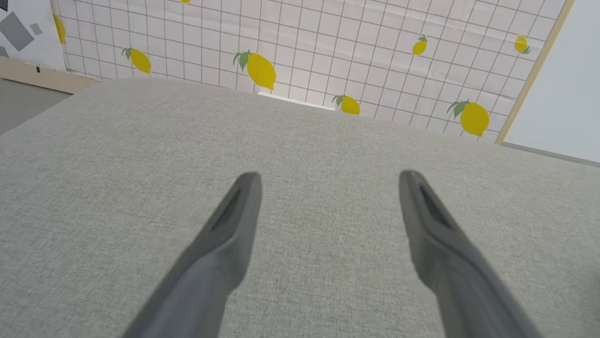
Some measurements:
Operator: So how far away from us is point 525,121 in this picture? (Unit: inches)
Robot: around 40.0 in
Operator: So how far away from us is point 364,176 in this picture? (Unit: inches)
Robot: around 12.6 in
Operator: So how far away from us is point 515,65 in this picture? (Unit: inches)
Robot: around 32.3 in
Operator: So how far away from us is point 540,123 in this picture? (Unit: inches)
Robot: around 39.9 in
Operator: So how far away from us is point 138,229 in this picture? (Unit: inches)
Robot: around 9.4 in
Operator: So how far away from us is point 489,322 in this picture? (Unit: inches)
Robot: around 2.6 in
